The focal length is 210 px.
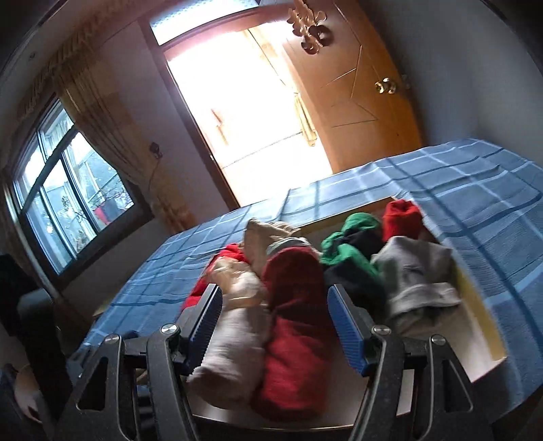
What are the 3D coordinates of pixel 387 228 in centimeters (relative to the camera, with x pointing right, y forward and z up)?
(11.5, 19.0, 0.5)

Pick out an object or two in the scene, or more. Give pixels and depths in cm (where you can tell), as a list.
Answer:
- drawer (481, 305)
- grey roll (417, 275): 12.9 cm
- open wooden door (352, 92): 74.5 cm
- pale roll (231, 343): 12.3 cm
- dark red roll (295, 326): 14.3 cm
- window (68, 200)

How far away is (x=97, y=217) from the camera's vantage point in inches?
51.42

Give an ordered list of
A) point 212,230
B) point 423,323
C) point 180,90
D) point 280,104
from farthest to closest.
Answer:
point 280,104 > point 180,90 > point 212,230 > point 423,323

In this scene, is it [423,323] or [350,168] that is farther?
[350,168]

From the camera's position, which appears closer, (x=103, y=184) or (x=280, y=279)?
(x=280, y=279)

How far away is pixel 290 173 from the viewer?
2.333 m

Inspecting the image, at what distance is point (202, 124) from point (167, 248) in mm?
1061

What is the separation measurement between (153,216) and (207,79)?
1473 millimetres

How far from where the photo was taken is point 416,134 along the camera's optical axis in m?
0.567

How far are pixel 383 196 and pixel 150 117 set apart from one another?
141.0 centimetres

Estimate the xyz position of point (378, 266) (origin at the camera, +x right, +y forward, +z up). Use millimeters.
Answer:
(90, 162, -28)

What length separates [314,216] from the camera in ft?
1.246

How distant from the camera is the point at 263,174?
7.424ft

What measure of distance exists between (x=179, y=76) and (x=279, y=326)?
171.0cm

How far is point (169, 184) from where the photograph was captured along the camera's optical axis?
1210 millimetres

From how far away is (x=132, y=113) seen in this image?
983 mm

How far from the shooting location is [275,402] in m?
0.096
